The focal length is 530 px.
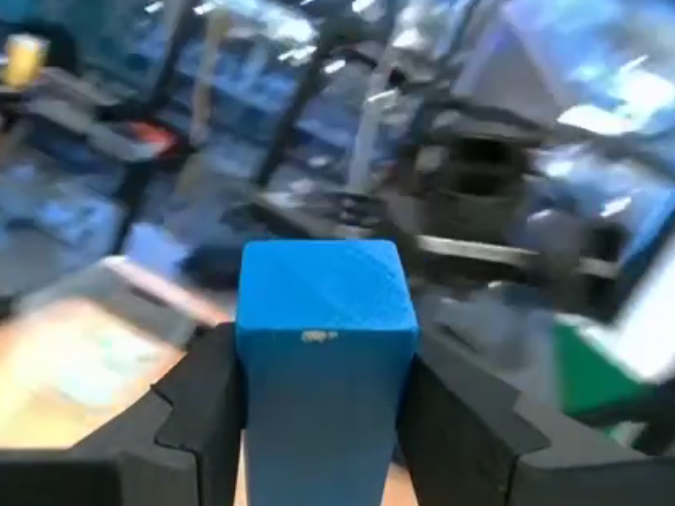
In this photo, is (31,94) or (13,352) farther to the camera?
(31,94)

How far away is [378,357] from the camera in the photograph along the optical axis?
0.292ft

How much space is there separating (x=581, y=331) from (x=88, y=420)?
3248 millimetres

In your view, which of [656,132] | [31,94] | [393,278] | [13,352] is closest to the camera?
[393,278]

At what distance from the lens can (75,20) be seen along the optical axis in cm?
337.6

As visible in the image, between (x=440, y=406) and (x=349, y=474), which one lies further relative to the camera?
(x=349, y=474)

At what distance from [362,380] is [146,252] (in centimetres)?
320.0

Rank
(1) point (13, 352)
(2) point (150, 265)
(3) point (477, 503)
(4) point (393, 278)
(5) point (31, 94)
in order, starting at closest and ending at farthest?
(3) point (477, 503) → (4) point (393, 278) → (1) point (13, 352) → (5) point (31, 94) → (2) point (150, 265)

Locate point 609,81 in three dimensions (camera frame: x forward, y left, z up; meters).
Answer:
(3.387, -1.628, 1.037)

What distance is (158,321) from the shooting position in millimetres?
666

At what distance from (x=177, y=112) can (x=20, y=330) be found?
125.97 inches

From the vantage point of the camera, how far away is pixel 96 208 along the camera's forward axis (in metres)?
3.197

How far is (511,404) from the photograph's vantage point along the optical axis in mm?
74

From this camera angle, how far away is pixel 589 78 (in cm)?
338.8

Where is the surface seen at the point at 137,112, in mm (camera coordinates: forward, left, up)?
(2234, 888, 623)

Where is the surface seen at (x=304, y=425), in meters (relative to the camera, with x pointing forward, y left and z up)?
(0.097, 0.006, -0.032)

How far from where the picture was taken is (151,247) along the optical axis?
10.423 feet

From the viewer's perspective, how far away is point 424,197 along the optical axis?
38.9 cm

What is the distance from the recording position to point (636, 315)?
11.326ft

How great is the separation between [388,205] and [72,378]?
0.384 m

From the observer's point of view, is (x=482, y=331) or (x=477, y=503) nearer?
(x=477, y=503)

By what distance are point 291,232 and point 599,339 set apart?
2671 mm

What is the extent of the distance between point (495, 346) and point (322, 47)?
739mm
